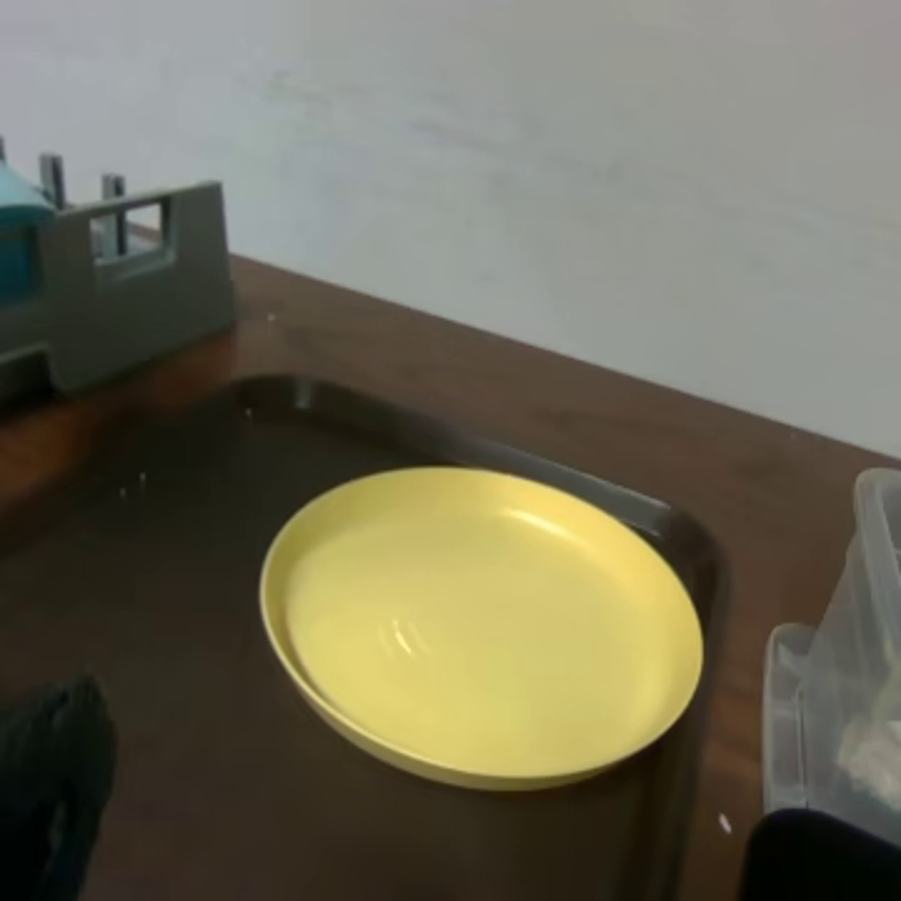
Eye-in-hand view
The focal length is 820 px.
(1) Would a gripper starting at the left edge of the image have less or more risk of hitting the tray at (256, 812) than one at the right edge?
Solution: more
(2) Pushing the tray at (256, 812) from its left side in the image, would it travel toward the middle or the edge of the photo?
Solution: the middle
